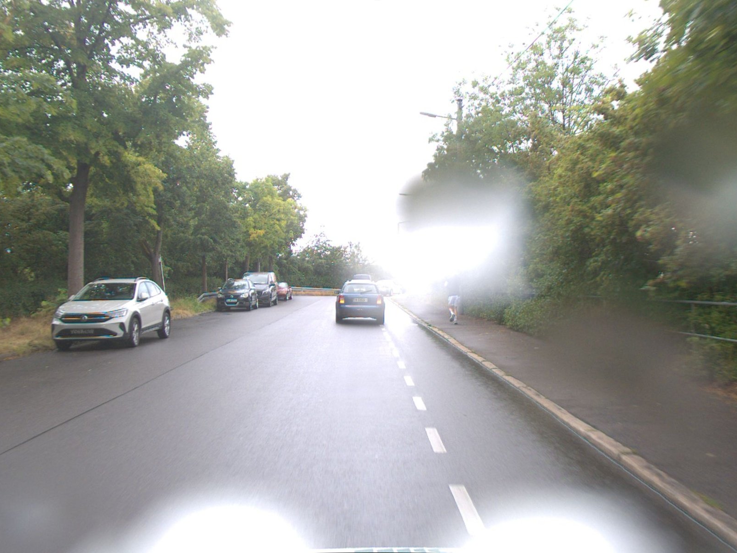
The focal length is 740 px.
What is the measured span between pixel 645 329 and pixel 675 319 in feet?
1.67

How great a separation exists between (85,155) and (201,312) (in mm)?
14779

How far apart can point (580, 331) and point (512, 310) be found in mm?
6069

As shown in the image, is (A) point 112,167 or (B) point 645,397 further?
(A) point 112,167

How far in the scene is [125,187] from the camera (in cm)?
2149

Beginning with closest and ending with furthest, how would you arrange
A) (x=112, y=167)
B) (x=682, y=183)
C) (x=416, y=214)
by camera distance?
1. (x=682, y=183)
2. (x=112, y=167)
3. (x=416, y=214)

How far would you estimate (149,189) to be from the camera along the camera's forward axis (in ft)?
81.1

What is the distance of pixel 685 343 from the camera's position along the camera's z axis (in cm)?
1093

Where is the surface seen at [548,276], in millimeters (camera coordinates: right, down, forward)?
(4440, -5, 18314)

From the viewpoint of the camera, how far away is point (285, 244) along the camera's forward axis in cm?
6378

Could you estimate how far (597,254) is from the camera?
1373cm

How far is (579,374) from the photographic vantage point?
11448 millimetres

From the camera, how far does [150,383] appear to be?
34.1ft

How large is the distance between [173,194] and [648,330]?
21.2m

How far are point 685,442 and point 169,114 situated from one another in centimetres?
1621

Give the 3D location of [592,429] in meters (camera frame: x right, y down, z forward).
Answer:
(2.21, 1.43, 7.32)

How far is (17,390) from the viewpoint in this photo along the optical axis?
1033cm

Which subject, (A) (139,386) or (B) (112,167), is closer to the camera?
(A) (139,386)

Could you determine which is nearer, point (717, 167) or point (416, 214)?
point (717, 167)

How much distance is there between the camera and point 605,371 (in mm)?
11909

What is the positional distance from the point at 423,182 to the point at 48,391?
26.4m

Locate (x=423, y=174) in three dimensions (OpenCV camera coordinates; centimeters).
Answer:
(256, -452, 3458)

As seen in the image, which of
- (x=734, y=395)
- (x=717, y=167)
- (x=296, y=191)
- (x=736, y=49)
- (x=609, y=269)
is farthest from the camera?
(x=296, y=191)
